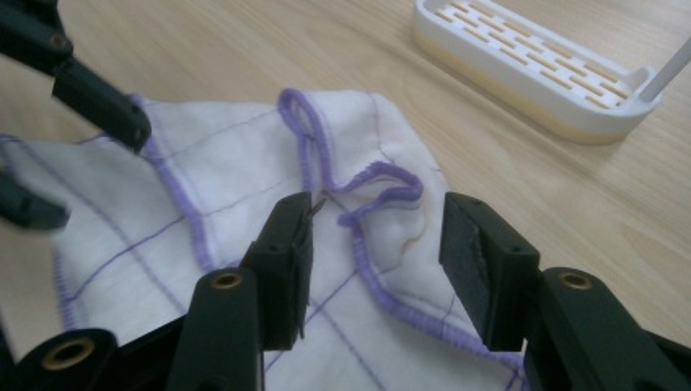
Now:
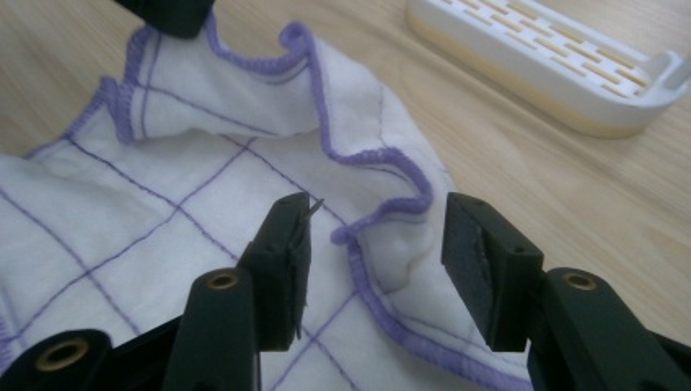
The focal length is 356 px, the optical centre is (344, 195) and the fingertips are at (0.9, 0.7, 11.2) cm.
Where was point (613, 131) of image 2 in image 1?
[595, 138]
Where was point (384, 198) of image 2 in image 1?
[384, 187]
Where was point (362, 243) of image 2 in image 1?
[364, 228]
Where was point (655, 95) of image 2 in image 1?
[632, 106]
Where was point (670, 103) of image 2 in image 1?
[645, 113]
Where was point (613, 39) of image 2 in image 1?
[600, 55]
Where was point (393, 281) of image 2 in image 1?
[389, 261]
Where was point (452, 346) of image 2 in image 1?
[435, 315]
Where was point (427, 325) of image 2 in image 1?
[415, 297]
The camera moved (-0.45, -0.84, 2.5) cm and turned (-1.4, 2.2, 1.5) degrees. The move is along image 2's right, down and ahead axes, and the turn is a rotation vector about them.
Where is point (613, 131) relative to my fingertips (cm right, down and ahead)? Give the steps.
Match in image 1: (595, 138)
Lens distortion: small
Corrected for the turn = (595, 138) rotated by (1.4, -2.2, -1.5) degrees = (574, 124)
Shift in x = 574 - 613 = -39 px
Pixels from centre = 574 - 344 = 230 px
Depth = (focal length · move right - pixels from centre · move ahead) / shift = (356 · (-0.45) - 230 · 2.5) / (-39) = (-160.2 - 575) / (-39) = -735.2 / (-39) = 18.9 cm
Right of the camera ≈ 14.5 cm
Down from the camera ≈ -3.4 cm
Offset = (right, down, depth) - fingertips = (14.5, -3.4, 18.9) - (0.9, 0.7, 11.2) = (13.6, -4.1, 7.7) cm
Would the fingertips close on that exact spot? no
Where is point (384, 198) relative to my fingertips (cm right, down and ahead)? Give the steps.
Match in image 1: (384, 187)
Lens distortion: small, but there's too little parallax to triangulate reliably
Depth by eye ≈ 14.9 cm
Right of the camera = (x - centre x) · depth / focal length = (384 - 344) · 14.9 / 356 = 1.7 cm
Down from the camera = (y - centre y) · depth / focal length = (198 - 195) · 14.9 / 356 = 0.1 cm
Offset = (right, down, depth) - fingertips = (1.7, 0.1, 14.9) - (0.9, 0.7, 11.2) = (0.8, -0.6, 3.7) cm
Would the fingertips close on that exact spot? no
